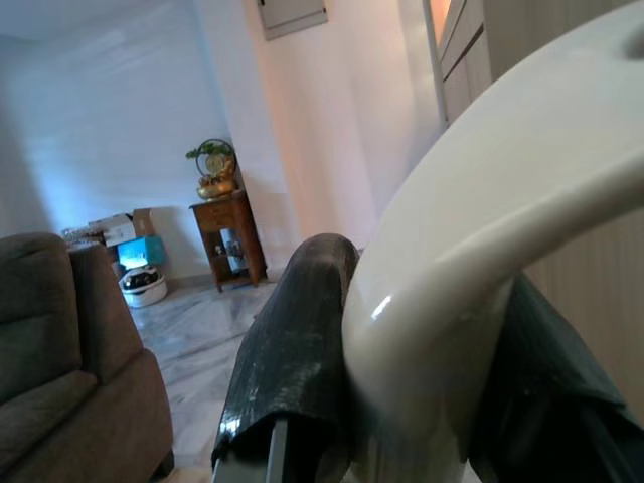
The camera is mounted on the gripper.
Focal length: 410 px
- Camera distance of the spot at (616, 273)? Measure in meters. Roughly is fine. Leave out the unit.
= 0.86
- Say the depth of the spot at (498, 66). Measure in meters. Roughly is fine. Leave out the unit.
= 0.82
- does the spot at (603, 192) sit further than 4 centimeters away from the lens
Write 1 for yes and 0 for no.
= 1
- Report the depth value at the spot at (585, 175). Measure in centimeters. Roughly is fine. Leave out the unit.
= 6
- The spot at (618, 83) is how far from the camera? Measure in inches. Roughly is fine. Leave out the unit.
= 2
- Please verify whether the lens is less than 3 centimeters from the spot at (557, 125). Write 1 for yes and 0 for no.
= 0
